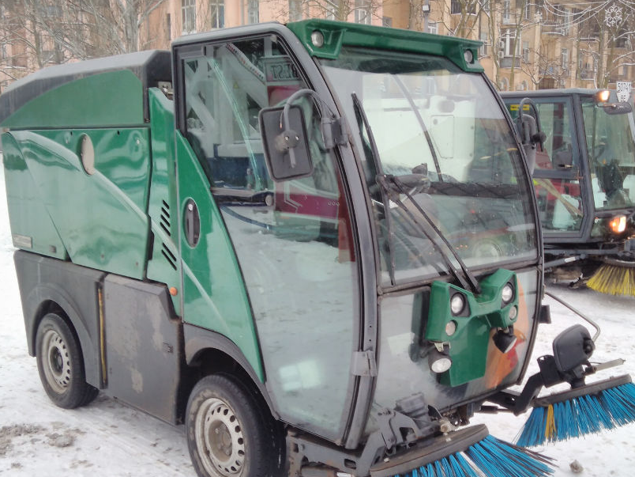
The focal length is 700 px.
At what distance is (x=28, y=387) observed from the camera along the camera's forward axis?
5.83 metres

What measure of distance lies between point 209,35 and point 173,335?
1683 millimetres

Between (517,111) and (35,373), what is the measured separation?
6.19 metres

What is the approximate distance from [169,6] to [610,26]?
23.1 m

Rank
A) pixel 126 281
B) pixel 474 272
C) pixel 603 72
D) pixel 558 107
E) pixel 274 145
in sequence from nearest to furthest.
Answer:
pixel 274 145 < pixel 474 272 < pixel 126 281 < pixel 558 107 < pixel 603 72

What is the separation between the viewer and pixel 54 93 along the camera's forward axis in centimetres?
509

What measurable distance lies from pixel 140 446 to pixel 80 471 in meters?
0.44

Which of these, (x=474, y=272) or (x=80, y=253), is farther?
(x=80, y=253)

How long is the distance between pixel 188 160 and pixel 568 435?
2.53 meters

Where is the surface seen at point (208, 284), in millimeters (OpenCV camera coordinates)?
(-584, 249, 3845)

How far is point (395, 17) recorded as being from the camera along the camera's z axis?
39.2m

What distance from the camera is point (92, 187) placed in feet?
15.7

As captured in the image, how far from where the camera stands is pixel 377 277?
309cm

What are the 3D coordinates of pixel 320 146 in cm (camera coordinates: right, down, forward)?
(1, -41, 316)

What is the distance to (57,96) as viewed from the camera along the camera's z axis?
5.06 meters

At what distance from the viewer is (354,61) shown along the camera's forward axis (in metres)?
3.40

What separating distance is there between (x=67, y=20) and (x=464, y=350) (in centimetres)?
2701

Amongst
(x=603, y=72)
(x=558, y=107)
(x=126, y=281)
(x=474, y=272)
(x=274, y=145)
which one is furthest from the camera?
(x=603, y=72)

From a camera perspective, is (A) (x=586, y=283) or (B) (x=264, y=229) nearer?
(B) (x=264, y=229)

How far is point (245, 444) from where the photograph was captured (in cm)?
367

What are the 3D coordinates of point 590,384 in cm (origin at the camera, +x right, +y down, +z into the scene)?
(151, 81, 379)

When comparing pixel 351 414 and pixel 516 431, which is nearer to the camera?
pixel 351 414

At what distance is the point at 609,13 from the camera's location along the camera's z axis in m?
27.9
